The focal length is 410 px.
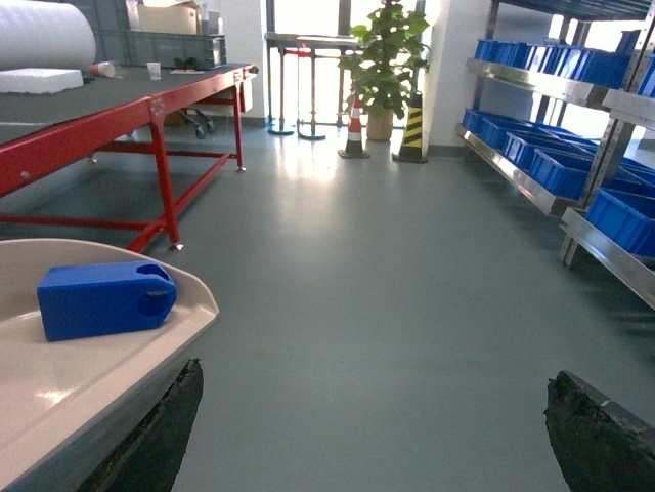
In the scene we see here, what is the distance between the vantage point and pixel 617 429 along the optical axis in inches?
2.93

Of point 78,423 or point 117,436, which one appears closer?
point 117,436

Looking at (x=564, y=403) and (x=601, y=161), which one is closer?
(x=564, y=403)

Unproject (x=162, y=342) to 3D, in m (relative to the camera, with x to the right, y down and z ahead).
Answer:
(-0.133, 0.067, 0.310)

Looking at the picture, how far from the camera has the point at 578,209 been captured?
211.5 cm

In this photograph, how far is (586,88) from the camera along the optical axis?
6.447 feet

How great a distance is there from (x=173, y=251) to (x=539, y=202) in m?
2.134

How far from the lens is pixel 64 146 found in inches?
50.21

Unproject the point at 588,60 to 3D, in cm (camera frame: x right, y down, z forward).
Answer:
(126.0, -97.2, 201.5)

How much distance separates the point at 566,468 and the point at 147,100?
81.50 inches

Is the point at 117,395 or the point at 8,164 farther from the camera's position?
the point at 8,164

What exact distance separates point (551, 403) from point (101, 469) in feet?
0.337

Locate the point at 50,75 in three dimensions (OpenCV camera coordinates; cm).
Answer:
(-123.1, -77.9, 173.9)

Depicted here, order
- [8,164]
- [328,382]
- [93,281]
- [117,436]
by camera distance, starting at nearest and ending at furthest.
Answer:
[117,436] < [93,281] < [8,164] < [328,382]

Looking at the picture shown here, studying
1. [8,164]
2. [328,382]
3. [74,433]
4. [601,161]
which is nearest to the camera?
[74,433]

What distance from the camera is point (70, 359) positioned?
0.299m

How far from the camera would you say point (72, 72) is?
1890mm

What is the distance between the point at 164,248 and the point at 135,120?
81.0 centimetres

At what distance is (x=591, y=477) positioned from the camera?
0.267 feet

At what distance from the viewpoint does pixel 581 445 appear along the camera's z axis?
8.4 cm

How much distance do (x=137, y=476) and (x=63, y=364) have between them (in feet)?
0.913

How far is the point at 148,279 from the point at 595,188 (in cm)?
232.9

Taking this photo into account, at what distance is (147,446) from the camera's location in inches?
2.96
